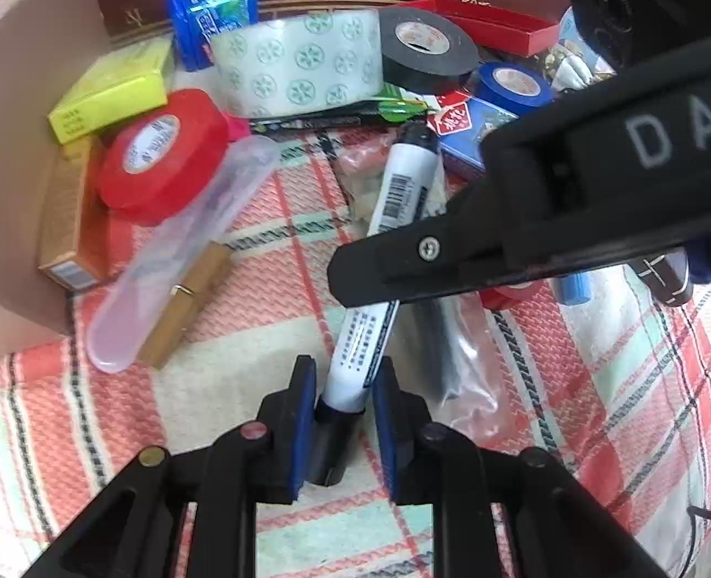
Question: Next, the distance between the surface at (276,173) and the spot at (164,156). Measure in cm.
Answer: 5.8

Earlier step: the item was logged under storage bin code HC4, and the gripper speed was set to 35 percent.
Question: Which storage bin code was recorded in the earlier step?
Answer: Bin code HC4

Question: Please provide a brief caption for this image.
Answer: Robotic gripper holding a marker pen

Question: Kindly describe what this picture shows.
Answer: A black gripper holds a white marker with black ends over a plaid cloth strewn with tape rolls, a wooden clothespin, small boxes and other items.

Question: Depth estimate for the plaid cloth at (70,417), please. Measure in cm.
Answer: 10.2

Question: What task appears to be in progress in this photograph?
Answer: A gripper is picking up or holding a white and black marker pen above a cluttered cloth.

